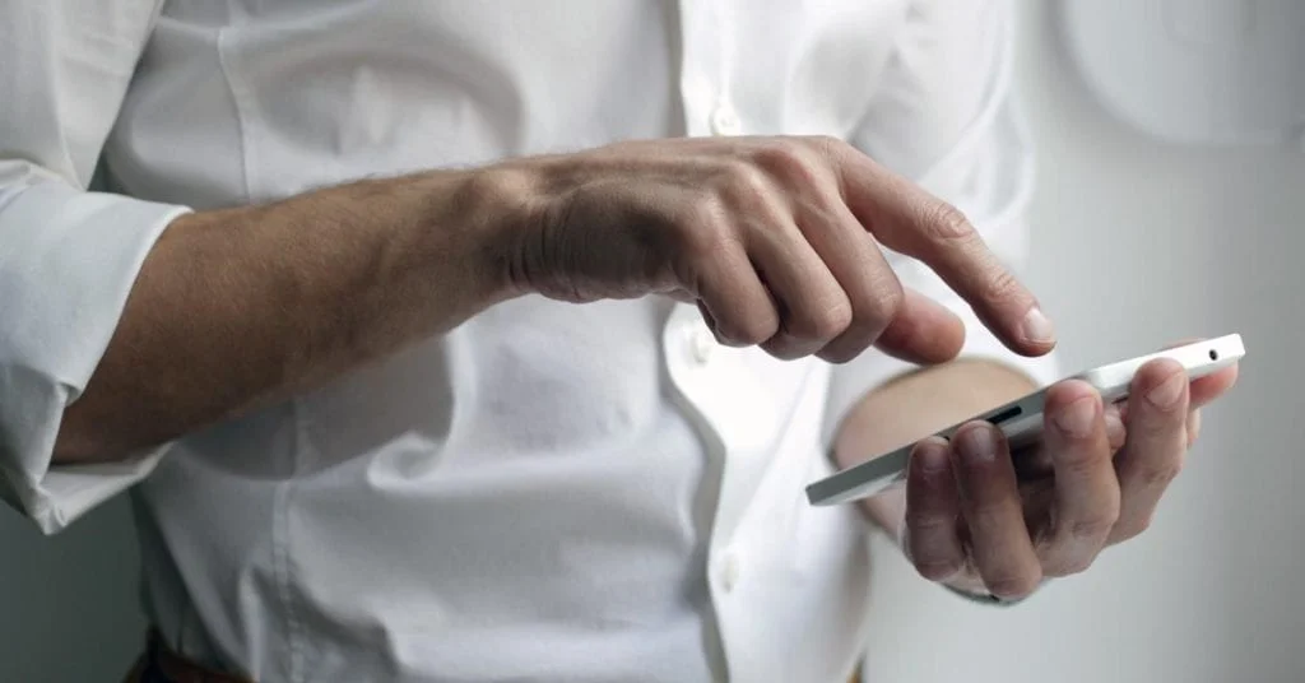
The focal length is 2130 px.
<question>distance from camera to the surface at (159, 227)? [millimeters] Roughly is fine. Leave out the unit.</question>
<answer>620</answer>
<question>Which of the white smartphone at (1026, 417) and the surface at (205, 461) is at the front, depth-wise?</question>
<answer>white smartphone at (1026, 417)</answer>
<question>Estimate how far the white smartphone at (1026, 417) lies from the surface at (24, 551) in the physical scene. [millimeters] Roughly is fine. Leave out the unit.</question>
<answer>440</answer>
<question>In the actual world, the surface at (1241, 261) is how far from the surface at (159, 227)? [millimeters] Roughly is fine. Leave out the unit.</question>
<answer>487</answer>
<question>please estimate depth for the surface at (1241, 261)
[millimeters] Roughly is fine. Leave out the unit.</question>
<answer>907</answer>
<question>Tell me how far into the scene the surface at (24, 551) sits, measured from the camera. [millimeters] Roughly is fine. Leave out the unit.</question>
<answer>855</answer>
